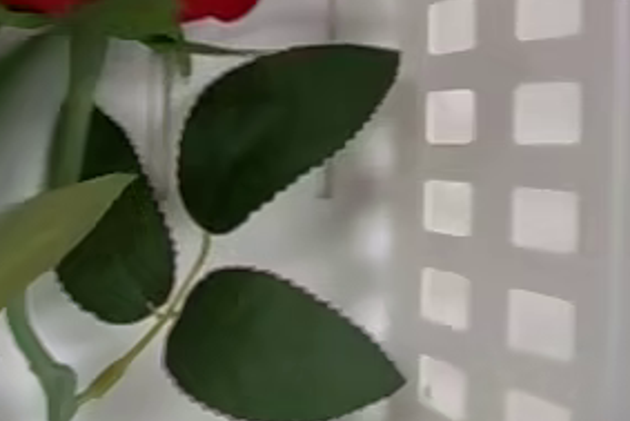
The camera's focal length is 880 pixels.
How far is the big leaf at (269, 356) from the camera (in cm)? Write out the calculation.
True size ~ 4.7 cm
Endpoints: (183, 308), (360, 407)
Size in the image = sqrt((360 - 183)**2 + (407 - 308)**2) = 203 px
Distance from the camera = focal length * true size / size in the image = 880 * 4.7 / 203 = 20.4 cm
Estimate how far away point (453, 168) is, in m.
0.235
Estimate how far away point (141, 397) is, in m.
0.231
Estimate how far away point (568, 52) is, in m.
0.199
